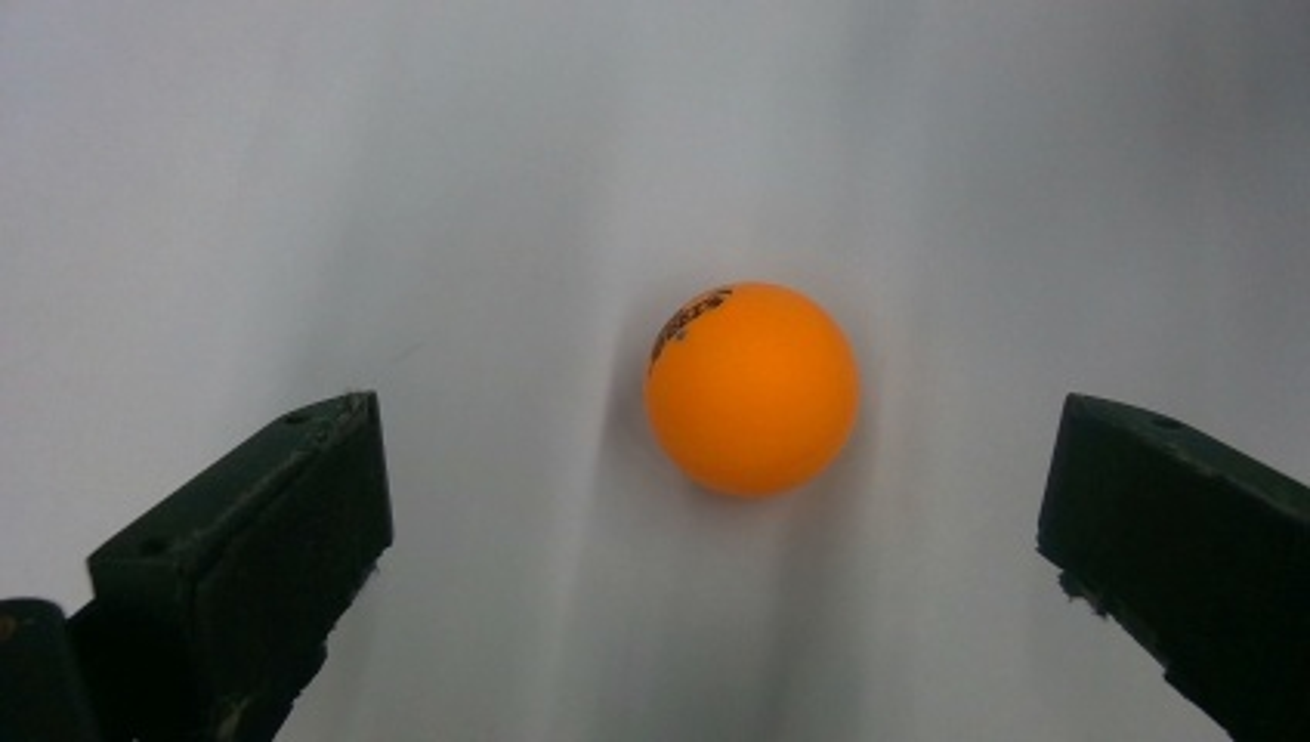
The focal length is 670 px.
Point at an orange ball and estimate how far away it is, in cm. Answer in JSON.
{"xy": [752, 375], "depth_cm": 11.2}
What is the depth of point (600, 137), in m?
0.168
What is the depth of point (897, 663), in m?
0.135
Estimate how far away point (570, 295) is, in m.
0.160
